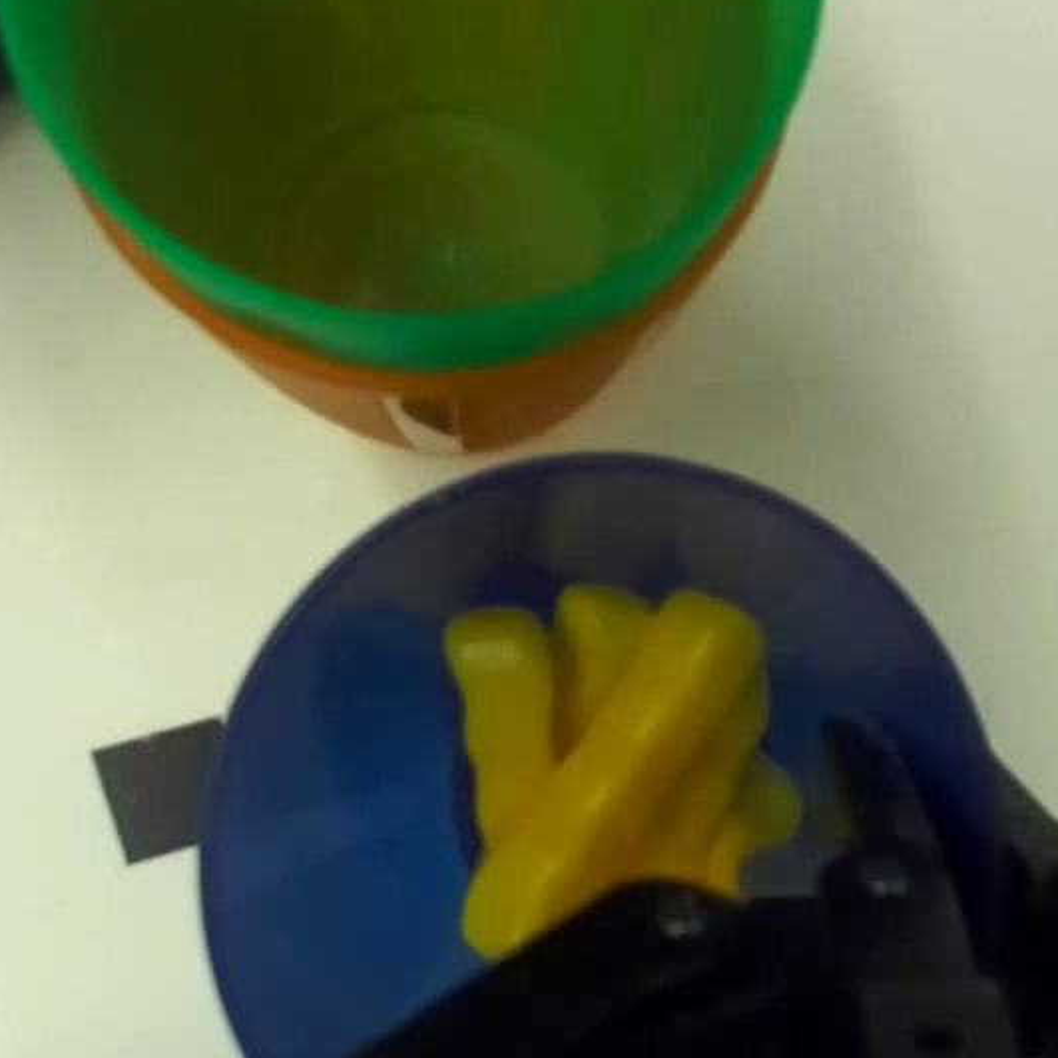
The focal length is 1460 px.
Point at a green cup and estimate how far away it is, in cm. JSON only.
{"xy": [419, 116], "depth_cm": 21.3}
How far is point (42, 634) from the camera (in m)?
0.216
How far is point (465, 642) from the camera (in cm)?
15.5
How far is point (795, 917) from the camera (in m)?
0.129
